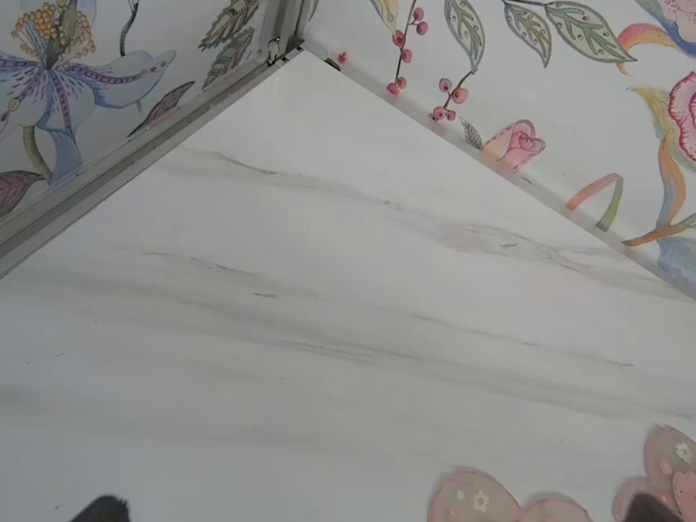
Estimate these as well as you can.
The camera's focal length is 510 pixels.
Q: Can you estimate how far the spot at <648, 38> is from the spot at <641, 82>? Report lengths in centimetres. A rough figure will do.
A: around 4 cm
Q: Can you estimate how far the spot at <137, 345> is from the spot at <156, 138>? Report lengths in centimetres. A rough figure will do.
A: around 21 cm
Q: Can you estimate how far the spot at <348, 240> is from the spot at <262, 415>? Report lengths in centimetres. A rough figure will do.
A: around 14 cm
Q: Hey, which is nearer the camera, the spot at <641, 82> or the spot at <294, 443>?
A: the spot at <294, 443>
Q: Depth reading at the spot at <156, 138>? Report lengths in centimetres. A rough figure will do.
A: around 45 cm
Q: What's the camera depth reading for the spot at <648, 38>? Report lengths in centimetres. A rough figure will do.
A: around 42 cm
